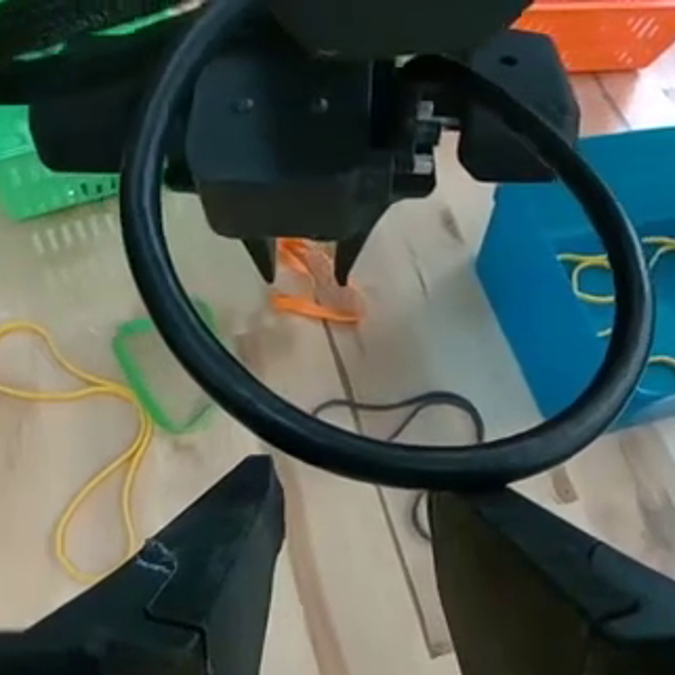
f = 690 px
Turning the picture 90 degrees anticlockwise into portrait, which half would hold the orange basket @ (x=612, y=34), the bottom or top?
top
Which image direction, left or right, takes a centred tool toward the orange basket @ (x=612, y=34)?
right
